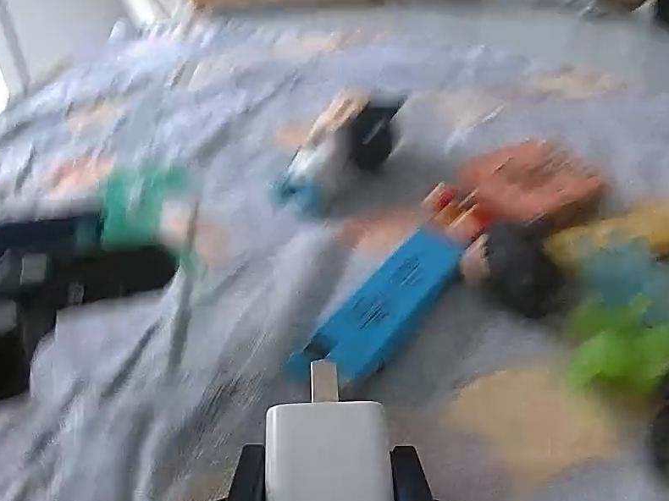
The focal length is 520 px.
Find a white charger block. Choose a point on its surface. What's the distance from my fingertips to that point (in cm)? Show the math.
Where the fingertips would meet: pixel (326, 473), depth ≈ 12.9 cm
White charger block: pixel (330, 474), depth ≈ 10.4 cm
Ahead = object depth - fingertip depth = 10.4 - 12.9 = -2.5 cm
Right of the fingertips ≈ 0.1 cm
Down from the fingertips ≈ -0.7 cm
Straight-line distance = sqrt(ahead^2 + right^2 + down^2) = sqrt((-2.5)^2 + 0.1^2 + (-0.7)^2) = 2.6 cm
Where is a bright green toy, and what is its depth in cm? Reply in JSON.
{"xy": [622, 347], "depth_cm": 14.5}
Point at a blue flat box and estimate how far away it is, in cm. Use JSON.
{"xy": [389, 305], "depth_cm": 17.2}
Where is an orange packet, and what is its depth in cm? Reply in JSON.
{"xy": [538, 182], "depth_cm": 20.0}
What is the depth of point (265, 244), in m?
0.212
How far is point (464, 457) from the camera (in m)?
0.147
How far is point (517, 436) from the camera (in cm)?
15.0
